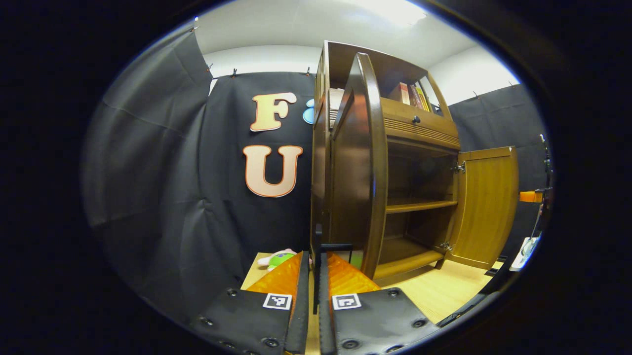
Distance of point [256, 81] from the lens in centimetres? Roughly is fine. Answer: About 86 cm.
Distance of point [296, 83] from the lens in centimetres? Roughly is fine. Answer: About 90 cm.
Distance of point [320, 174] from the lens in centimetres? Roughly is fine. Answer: About 44 cm.
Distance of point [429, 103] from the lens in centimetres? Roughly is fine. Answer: About 57 cm.
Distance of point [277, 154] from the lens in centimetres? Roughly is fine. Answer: About 85 cm.
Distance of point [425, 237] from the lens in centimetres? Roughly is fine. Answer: About 61 cm.
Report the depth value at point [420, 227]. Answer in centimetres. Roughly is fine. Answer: About 67 cm.
